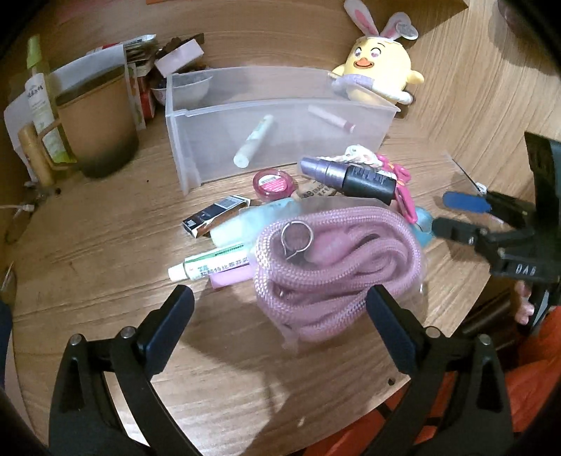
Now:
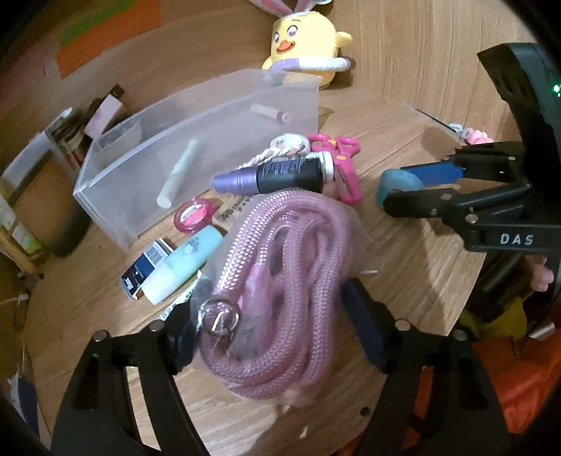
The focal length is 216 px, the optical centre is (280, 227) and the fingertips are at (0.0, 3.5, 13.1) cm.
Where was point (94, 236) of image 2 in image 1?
[140, 168]
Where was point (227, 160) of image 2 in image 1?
[297, 145]
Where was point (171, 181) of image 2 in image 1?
[250, 145]
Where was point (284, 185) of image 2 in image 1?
[365, 189]
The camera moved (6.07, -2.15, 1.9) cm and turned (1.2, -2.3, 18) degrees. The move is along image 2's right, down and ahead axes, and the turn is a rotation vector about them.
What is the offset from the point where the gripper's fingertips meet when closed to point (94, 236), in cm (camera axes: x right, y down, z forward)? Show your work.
Same point in image 1: (140, 168)
Lens distortion: too large to triangulate
Depth ≈ 18.3 cm
Right of the camera ≈ -21.8 cm
Down from the camera ≈ 1.1 cm
Offset = (right, down, depth) - fingertips = (-21.8, 1.1, 18.3) - (0.0, 3.5, 13.1) = (-21.8, -2.4, 5.2) cm
Would the fingertips close on that exact spot? no
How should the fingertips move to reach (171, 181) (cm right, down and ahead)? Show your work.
Same point in image 1: (250, 145)
Lens distortion: too large to triangulate
Depth ≈ 16.5 cm
Right of the camera ≈ -9.3 cm
Down from the camera ≈ -3.9 cm
Offset = (right, down, depth) - fingertips = (-9.3, -3.9, 16.5) - (0.0, 3.5, 13.1) = (-9.3, -7.4, 3.4) cm
Would the fingertips close on that exact spot? no
